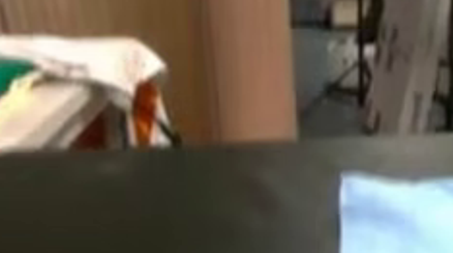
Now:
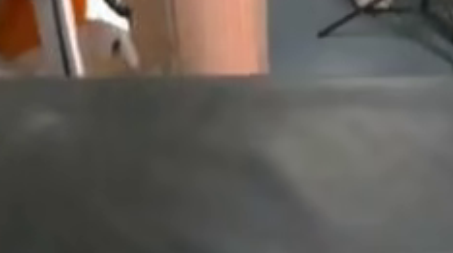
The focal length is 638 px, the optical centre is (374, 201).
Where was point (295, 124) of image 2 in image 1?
[279, 160]
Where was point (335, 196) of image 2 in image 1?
[299, 191]
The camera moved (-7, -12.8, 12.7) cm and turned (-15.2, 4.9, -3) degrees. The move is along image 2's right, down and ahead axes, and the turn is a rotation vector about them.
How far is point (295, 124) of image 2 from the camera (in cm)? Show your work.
Match in image 1: (279, 160)
Lens distortion: small
Corrected for the turn = (279, 160) rotated by (15.2, -4.9, 3) degrees = (222, -26)
Parallax in y = -26 - 124 = -150 px
Pixels from centre = -26 - 201 = -227 px
Depth = (focal length * move down - pixels from centre * move ahead) / parallax = (638 * (-12.8) - (-227) * 12.7) / (-150) = (-8166.4 - (-2882.9)) / (-150) = -5283.5 / (-150) = 35.2 cm
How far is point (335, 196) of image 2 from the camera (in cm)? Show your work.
Match in image 1: (299, 191)
Lens distortion: small
Corrected for the turn = (299, 191) rotated by (15.2, -4.9, 3) degrees = (244, 10)
Parallax in y = 10 - 196 = -186 px
Pixels from centre = 10 - 201 = -191 px
Depth = (focal length * move down - pixels from centre * move ahead) / parallax = (638 * (-12.8) - (-191) * 12.7) / (-186) = (-8166.4 - (-2425.7)) / (-186) = -5740.7 / (-186) = 30.9 cm
